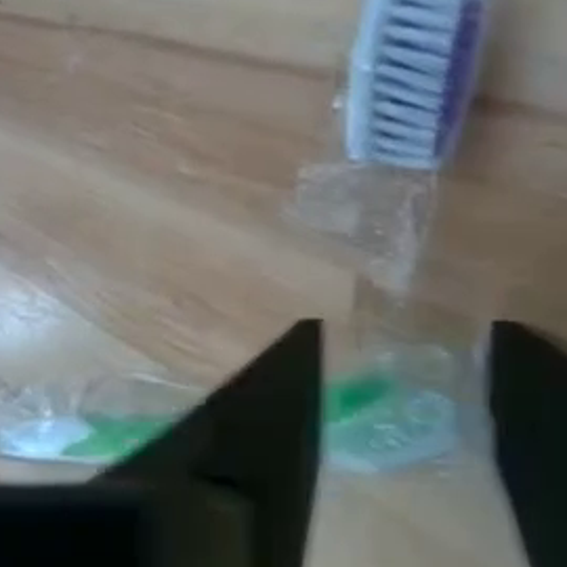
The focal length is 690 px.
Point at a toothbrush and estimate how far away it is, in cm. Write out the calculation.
Location: (421, 19)
Opposite edges: (365, 0), (484, 19)
Size in the image = √((484 - 365)² + (19 - 0)²) = 121 px
True size ≈ 1.7 cm
Depth = focal length · true size / size in the image = 690 · 1.7 / 121 = 9.7 cm
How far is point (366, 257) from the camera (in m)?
0.121
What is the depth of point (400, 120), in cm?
10.3
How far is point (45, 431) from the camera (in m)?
0.215
